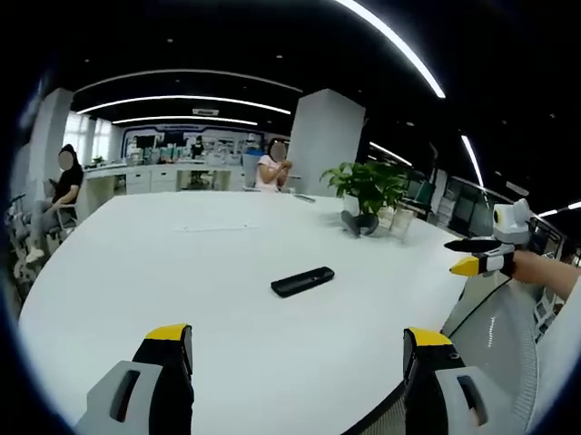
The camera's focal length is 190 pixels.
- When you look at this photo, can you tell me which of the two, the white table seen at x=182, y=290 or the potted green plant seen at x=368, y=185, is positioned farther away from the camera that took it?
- the potted green plant
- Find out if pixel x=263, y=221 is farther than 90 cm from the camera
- no
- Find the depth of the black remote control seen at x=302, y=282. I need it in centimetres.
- approx. 37.8 cm
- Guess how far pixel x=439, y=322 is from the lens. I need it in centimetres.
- approx. 30.5 cm
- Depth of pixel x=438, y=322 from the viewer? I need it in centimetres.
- approx. 30.6 cm
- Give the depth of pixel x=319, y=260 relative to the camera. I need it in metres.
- approx. 0.500 m
